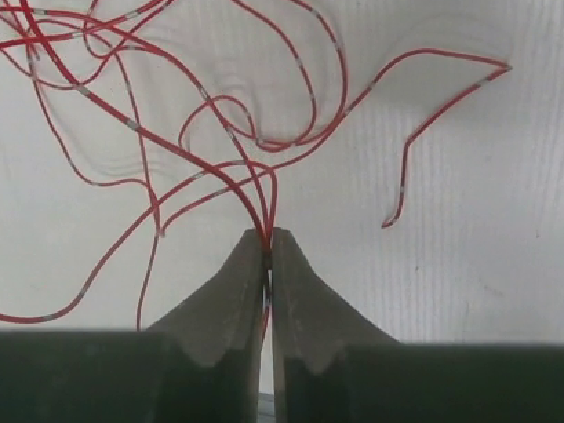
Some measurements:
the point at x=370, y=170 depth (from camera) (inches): 8.2
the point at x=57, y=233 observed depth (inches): 11.0
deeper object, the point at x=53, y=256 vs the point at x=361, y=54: point at x=53, y=256
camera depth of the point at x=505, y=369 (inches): 1.3
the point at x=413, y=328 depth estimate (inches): 9.3
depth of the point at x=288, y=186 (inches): 8.8
